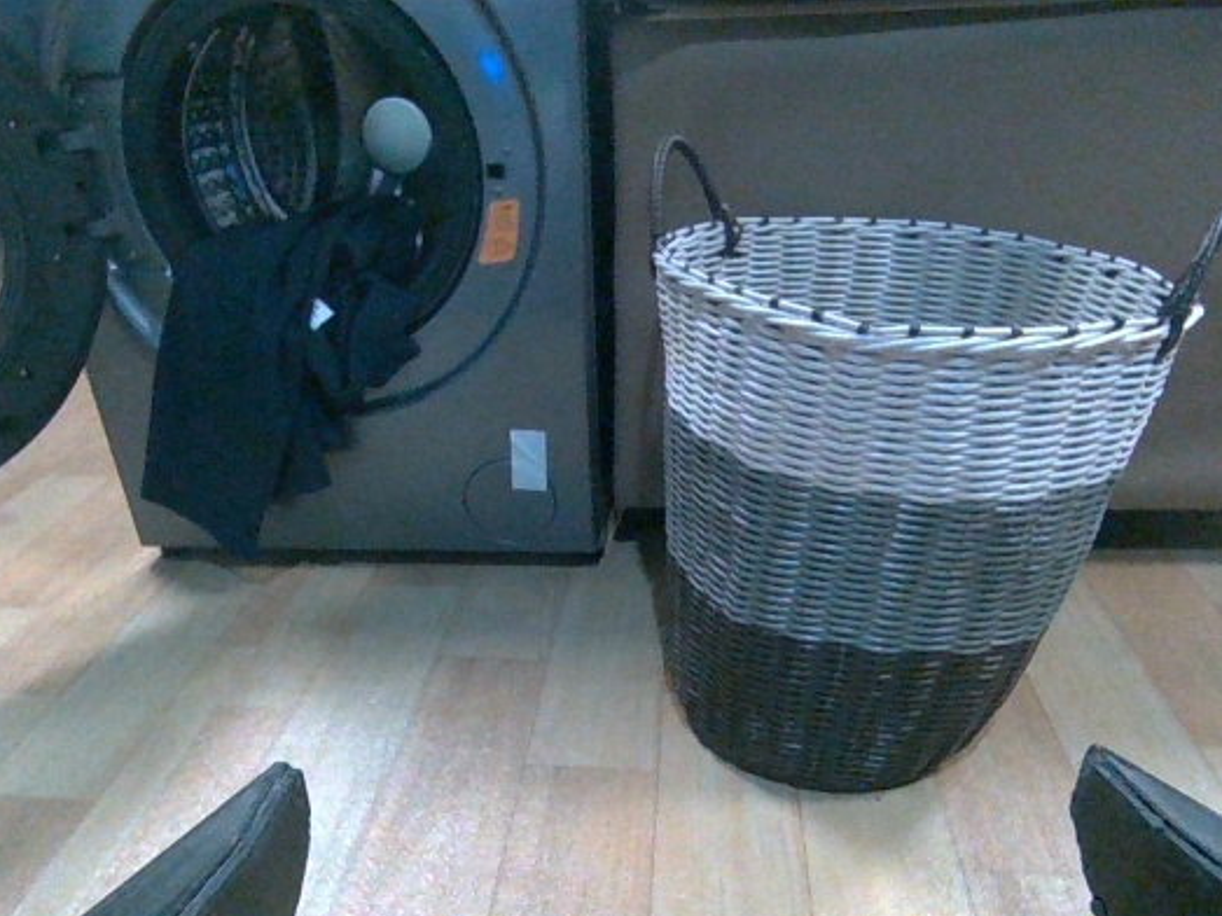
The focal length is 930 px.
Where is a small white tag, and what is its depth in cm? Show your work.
Pixel: (526, 442)
Edges: (529, 431), (529, 489)
Apparent span = 489 - 431 = 58 px
True span: about 7.0 cm
Depth = focal length * true span / apparent span = 930 * 7.0 / 58 = 112.2 cm
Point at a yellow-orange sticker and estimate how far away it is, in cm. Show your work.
Pixel: (501, 241)
Edges: (497, 262), (507, 200)
Apparent span = sqrt((507 - 497)^2 + (262 - 200)^2) = 63 px
True span: about 6.2 cm
Depth = focal length * true span / apparent span = 930 * 6.2 / 63 = 91.5 cm
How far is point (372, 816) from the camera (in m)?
0.809
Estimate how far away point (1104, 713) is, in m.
0.901
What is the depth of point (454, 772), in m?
0.853
